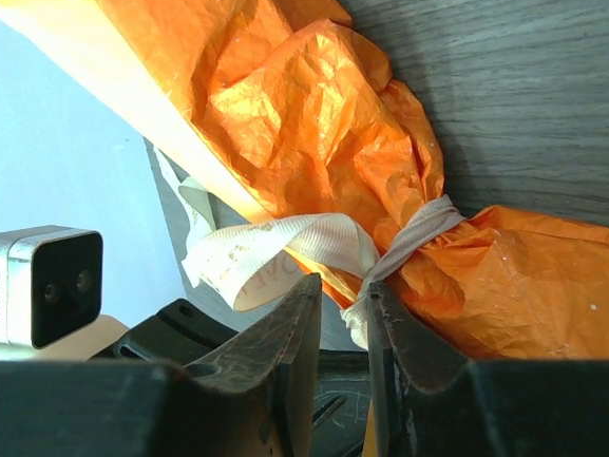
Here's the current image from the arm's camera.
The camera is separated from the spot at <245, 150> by 16 centimetres.
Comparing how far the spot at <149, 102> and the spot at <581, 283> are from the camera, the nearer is the spot at <581, 283>.
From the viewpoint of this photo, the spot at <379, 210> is 16 centimetres away.
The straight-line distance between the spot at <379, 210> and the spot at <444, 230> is 3 centimetres.
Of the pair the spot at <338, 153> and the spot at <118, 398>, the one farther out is the spot at <338, 153>.
